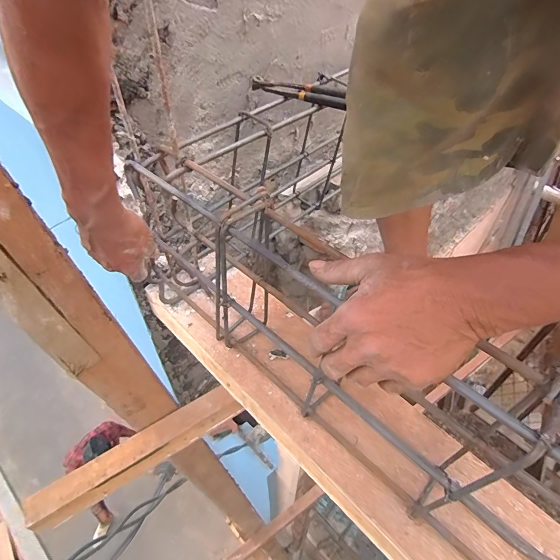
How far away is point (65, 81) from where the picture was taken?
27.7 centimetres

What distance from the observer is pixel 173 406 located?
1.824 feet

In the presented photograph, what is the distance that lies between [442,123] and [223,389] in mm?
470

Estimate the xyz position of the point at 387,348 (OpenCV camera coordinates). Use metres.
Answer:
(0.074, 0.047, 0.252)

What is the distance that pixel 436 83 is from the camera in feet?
1.16

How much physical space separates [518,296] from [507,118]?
1.025ft

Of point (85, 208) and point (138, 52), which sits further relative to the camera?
point (138, 52)

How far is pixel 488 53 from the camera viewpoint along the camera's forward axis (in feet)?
1.14

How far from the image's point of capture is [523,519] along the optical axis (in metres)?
0.41

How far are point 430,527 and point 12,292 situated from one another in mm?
482

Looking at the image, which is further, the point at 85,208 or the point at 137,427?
the point at 137,427

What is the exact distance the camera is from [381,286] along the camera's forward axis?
0.876 ft

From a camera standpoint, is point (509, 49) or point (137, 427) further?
point (137, 427)

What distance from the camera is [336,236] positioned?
0.85 metres

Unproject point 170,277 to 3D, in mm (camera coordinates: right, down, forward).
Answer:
(-194, -4, 648)

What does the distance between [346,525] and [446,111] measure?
2663 millimetres

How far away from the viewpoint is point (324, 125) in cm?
88.2

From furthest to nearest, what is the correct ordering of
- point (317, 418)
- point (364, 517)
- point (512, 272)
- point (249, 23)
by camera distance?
point (249, 23)
point (317, 418)
point (364, 517)
point (512, 272)

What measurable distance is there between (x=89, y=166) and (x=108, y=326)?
16.7 centimetres

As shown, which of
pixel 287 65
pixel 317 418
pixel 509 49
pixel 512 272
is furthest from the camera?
pixel 287 65

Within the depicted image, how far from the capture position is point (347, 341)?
27.4 cm

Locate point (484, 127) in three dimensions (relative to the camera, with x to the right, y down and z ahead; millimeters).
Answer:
(246, -184, 440)

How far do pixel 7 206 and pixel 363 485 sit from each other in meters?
0.45
